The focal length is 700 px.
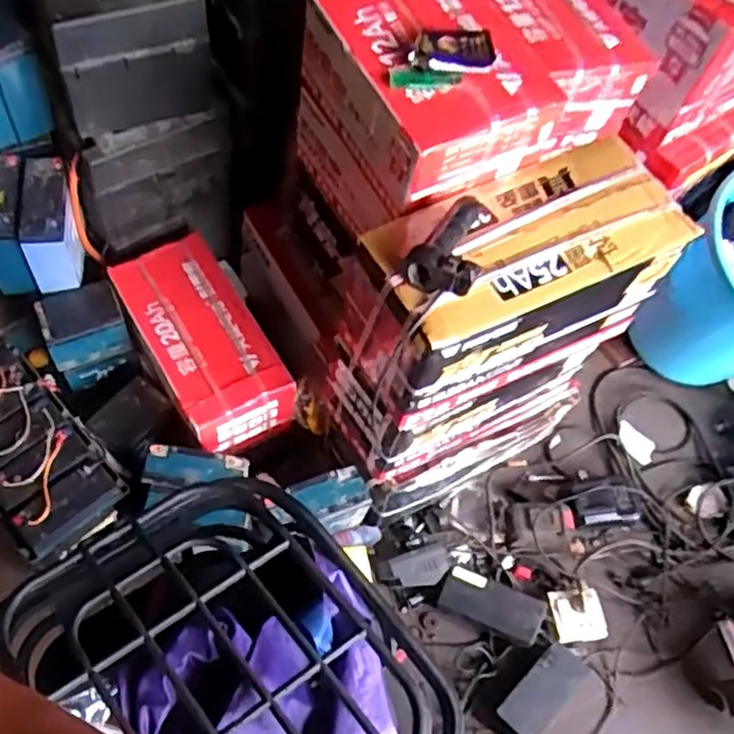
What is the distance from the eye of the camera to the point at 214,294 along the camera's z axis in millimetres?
1331

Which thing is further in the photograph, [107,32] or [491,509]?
[491,509]

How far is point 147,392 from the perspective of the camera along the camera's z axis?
126.8cm

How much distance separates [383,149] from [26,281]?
0.70 m

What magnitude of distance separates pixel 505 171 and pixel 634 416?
0.67m

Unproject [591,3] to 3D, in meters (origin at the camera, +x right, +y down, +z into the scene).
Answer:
(0.310, -0.520, 1.248)

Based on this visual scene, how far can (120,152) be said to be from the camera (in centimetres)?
122.3

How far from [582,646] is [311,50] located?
3.400 feet

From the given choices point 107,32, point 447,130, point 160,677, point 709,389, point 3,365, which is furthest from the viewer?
point 709,389

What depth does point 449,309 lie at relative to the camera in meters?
0.87

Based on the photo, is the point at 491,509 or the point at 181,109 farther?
the point at 491,509

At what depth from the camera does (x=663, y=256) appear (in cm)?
97.3

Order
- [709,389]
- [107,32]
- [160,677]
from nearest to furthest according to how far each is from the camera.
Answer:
[160,677], [107,32], [709,389]

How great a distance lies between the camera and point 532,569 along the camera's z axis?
131.0 cm

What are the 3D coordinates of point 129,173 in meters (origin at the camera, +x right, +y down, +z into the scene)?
(-0.421, -0.327, 1.239)

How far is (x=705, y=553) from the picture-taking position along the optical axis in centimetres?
136.4

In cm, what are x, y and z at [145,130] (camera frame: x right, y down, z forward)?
(-38.2, -38.7, 121.9)

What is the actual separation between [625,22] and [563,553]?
839mm

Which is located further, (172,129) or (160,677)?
(172,129)

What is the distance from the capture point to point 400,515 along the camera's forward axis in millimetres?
1313

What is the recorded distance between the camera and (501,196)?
38.77 inches

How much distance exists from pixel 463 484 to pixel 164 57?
2.890 feet

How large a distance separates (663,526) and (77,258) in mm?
1178
